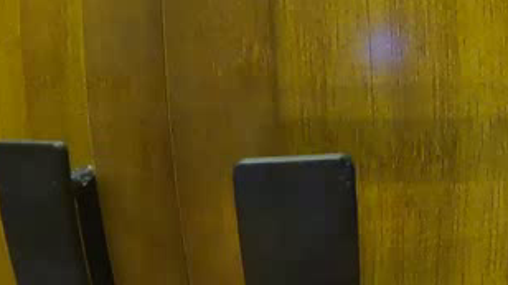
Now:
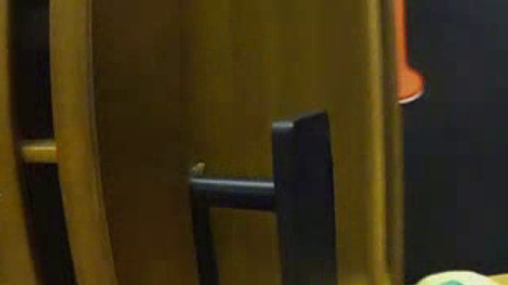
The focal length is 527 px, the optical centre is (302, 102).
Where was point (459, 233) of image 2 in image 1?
out of view
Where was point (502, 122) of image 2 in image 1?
out of view
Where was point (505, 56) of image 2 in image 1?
out of view
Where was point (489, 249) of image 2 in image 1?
out of view
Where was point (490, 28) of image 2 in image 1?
out of view
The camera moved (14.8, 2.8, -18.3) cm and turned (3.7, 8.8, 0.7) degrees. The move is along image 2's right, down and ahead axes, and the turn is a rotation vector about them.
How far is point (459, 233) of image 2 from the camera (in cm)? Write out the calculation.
Same point in image 1: out of view, so can't triangulate
Estimated depth ≈ 100.0 cm
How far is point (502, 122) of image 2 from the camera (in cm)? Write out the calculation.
Same point in image 1: out of view, so can't triangulate
Estimated depth ≈ 97.8 cm
